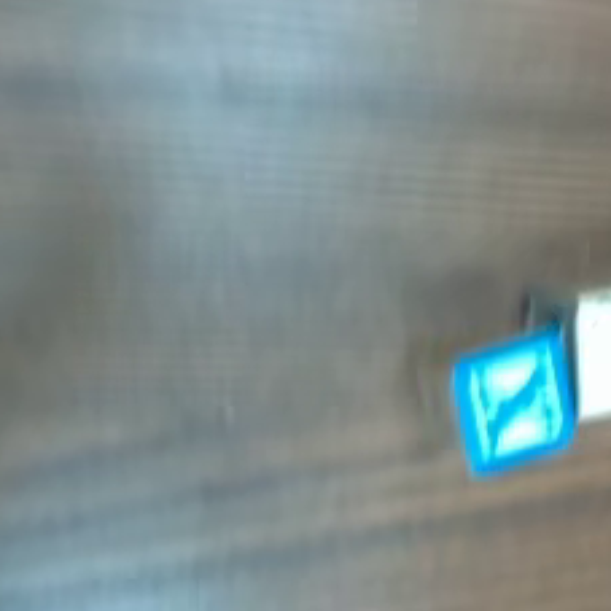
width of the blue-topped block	0.03 m.
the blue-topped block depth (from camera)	0.23 m.
